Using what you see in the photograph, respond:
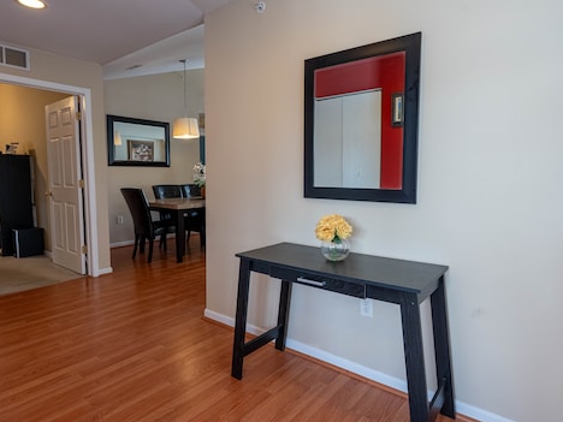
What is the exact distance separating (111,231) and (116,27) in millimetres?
3501

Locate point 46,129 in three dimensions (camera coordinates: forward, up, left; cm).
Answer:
(455, 104, 297)

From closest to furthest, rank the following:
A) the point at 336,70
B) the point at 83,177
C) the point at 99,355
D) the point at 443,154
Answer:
1. the point at 443,154
2. the point at 336,70
3. the point at 99,355
4. the point at 83,177

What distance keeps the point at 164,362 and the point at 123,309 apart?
3.52 ft

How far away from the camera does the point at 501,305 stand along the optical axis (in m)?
1.60

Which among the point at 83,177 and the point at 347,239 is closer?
the point at 347,239

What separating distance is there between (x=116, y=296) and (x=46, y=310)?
0.55 m

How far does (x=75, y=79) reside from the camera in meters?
3.76

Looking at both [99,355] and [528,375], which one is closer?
[528,375]

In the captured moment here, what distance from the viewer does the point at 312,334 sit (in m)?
2.30

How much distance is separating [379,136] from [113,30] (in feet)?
8.09

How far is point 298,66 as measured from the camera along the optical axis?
216 cm

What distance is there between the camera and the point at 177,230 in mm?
4579

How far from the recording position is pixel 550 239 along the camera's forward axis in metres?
1.45

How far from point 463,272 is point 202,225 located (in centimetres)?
393

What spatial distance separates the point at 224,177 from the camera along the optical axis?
267cm

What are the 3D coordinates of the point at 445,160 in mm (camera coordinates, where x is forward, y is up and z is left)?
(1683, 242, -780)

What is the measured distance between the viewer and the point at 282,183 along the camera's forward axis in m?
2.33

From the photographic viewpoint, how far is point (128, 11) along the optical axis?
2.60m

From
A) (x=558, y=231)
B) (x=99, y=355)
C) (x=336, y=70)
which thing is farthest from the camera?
(x=99, y=355)

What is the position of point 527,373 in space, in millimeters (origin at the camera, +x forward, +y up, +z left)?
(1560, -699, -1062)

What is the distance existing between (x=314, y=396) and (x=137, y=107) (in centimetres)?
526

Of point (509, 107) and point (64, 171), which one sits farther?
point (64, 171)
